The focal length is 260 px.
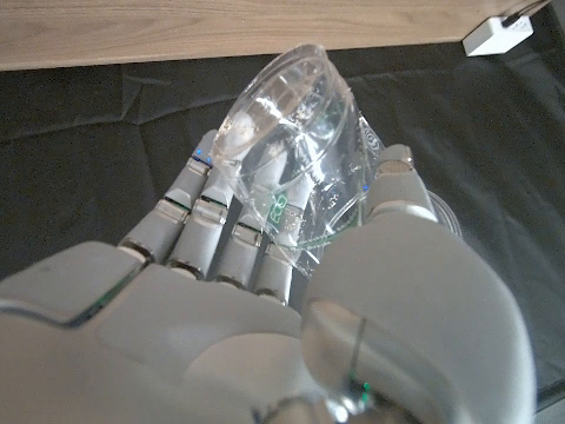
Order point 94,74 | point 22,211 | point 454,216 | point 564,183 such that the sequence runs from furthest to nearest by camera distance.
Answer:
point 564,183 > point 454,216 > point 94,74 > point 22,211

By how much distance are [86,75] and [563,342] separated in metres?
1.193

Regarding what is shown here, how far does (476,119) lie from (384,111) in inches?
10.25

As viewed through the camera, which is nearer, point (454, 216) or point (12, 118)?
point (12, 118)

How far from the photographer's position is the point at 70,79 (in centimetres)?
48.9

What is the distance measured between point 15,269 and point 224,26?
0.555 m

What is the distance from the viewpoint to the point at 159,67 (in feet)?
1.755

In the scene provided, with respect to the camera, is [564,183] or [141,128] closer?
[141,128]

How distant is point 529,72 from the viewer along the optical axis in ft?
2.643

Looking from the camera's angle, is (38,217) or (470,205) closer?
(38,217)

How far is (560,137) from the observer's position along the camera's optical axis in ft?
2.585

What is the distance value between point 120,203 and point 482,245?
31.85 inches

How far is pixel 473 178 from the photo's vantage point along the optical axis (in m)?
0.694

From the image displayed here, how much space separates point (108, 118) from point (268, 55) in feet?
1.193

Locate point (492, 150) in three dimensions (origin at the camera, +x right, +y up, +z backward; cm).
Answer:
(52.9, 14.4, -72.4)

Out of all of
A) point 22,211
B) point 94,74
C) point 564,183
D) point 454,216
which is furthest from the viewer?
point 564,183

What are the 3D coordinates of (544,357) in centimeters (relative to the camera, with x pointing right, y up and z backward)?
(60.1, -31.2, -65.4)

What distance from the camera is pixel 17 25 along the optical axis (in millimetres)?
375

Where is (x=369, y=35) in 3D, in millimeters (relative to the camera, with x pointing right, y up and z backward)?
(197, 377, -642)

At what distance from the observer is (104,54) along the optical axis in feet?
1.535

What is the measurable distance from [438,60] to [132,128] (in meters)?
0.771

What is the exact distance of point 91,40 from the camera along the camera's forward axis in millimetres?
434

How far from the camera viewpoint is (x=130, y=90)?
51.5 cm
